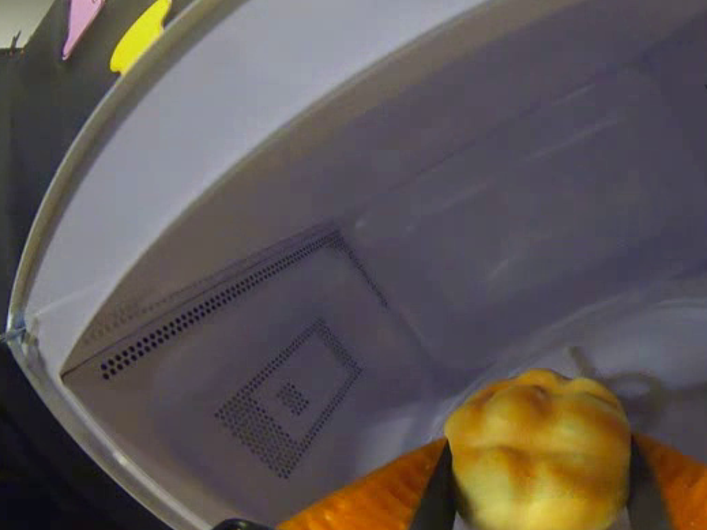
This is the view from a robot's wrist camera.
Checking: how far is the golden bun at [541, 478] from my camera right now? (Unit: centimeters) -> About 9.8 cm.
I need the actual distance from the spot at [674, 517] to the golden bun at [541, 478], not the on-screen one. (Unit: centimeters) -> About 3.8 cm.
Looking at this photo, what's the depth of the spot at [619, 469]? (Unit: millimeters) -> About 96 mm.
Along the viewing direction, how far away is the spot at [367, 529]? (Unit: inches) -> About 3.5 in.
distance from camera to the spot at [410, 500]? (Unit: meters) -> About 0.102 m.
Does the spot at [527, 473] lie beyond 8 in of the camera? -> No.
